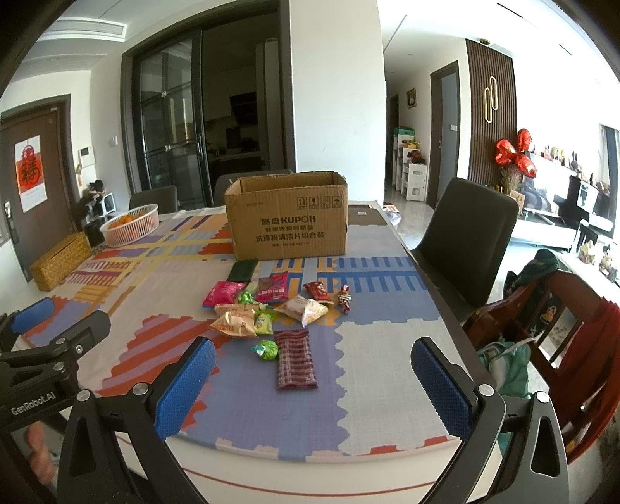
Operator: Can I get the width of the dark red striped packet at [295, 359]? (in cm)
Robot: I'd put it at 4.1 centimetres.
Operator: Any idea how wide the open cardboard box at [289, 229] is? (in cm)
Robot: 23.0 centimetres
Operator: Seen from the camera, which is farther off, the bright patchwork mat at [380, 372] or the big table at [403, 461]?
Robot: Farther: the bright patchwork mat
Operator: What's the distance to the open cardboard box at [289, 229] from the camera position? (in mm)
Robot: The open cardboard box at [289, 229] sits about 454 millimetres away.
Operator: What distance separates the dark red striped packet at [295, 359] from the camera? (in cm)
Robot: Its depth is about 27.0 centimetres.
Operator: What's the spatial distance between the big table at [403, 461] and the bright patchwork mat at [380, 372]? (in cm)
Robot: They're about 11.5 centimetres apart.
